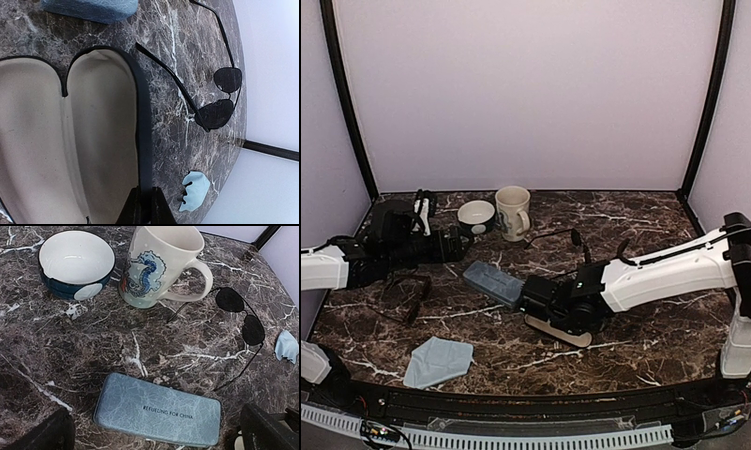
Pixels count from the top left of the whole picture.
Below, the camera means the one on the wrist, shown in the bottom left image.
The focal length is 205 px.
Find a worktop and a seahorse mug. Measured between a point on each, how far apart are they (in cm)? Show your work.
Worktop: pixel (38, 346), depth ≈ 23.9 cm
Seahorse mug: pixel (159, 257), depth ≈ 24.0 cm
Difference across the image ≈ 19.3 cm
Depth difference = 24.0 − 23.9 = 0.1 cm
Straight-line distance = √(difference across the image² + depth difference²) = √(19.3² + 0.1²) = 19.3 cm
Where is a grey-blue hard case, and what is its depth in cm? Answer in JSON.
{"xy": [157, 410], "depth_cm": 22.1}
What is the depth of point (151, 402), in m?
0.224
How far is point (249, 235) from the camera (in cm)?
73.0
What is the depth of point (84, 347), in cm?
26.5
